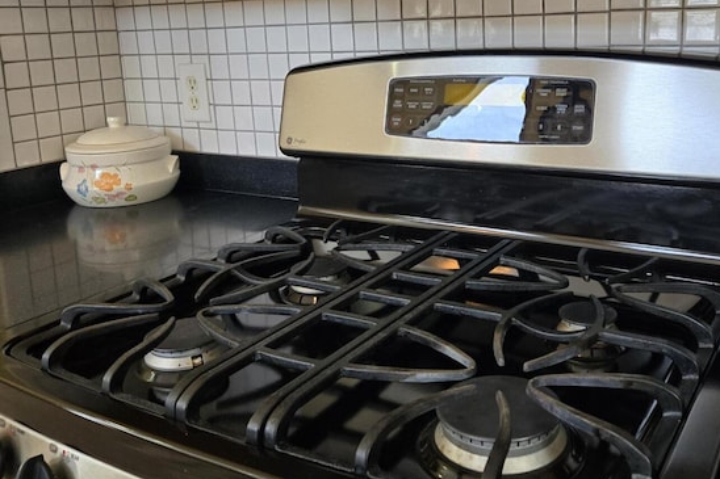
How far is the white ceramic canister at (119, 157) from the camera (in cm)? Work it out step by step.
Endpoints: (59, 167), (179, 167)
Physical size ≈ 22.6 cm
Size in pixels = 179 - 59 = 120 px
Focal length ≈ 750 px
Distance from the camera = focal length × physical size / size in pixels = 750 × 22.6 / 120 = 141.2 cm
